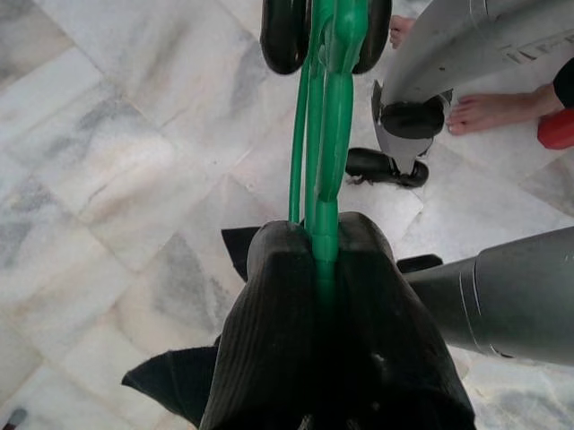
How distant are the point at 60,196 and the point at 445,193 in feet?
2.829

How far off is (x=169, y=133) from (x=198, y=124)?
0.225 feet

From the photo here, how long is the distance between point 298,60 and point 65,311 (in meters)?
0.886

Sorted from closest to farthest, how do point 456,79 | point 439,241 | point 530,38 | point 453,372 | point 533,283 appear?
point 453,372, point 533,283, point 530,38, point 456,79, point 439,241

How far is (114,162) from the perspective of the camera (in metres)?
0.818

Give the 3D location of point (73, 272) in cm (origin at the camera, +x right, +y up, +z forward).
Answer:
(-48.2, -13.2, 80.4)

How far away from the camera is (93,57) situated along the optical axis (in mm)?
839

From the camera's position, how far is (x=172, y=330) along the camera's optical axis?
0.788 metres

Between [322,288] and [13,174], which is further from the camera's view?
[13,174]

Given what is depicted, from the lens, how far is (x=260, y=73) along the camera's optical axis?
82.2cm

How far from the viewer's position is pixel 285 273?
64 millimetres

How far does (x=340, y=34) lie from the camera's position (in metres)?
0.061

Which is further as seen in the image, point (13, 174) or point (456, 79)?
point (13, 174)

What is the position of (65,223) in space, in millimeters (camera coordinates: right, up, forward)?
(-506, -21, 813)

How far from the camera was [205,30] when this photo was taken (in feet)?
2.738

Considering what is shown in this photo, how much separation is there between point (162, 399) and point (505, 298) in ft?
0.770

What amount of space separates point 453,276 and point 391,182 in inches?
19.49

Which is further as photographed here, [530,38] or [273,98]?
[273,98]

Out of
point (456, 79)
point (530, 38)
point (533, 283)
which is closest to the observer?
point (533, 283)

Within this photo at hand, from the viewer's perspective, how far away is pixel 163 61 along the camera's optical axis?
83.2 cm

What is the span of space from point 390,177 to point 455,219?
0.570ft

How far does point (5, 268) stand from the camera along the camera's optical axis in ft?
2.656

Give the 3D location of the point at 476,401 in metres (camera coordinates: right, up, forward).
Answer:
(0.397, -0.397, 0.755)
